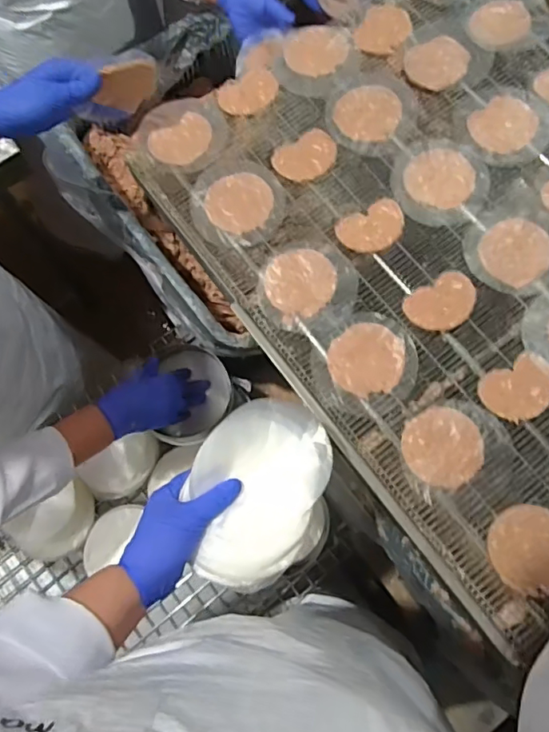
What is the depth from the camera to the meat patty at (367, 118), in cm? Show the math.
Edges: (331, 115), (402, 115)
Physical size across the line of sight ~ 9.5 cm
Apparent size = 402 - 331 = 71 px
Focal length ~ 540 px
Depth = focal length * physical size / apparent size = 540 * 9.5 / 71 = 72.3 cm
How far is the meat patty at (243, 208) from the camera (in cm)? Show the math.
Edges: (203, 204), (274, 204)
Physical size across the line of sight ~ 9.1 cm
Apparent size = 274 - 203 = 71 px
Depth = focal length * physical size / apparent size = 540 * 9.1 / 71 = 69.2 cm
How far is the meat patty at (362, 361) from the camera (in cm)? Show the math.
Edges: (327, 360), (406, 360)
Physical size across the line of sight ~ 9.2 cm
Apparent size = 406 - 327 = 79 px
Depth = focal length * physical size / apparent size = 540 * 9.2 / 79 = 62.9 cm
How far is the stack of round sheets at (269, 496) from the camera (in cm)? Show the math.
Edges: (255, 400), (255, 592)
Physical size across the line of sight ~ 18.4 cm
Apparent size = 592 - 400 = 192 px
Depth = focal length * physical size / apparent size = 540 * 18.4 / 192 = 51.8 cm
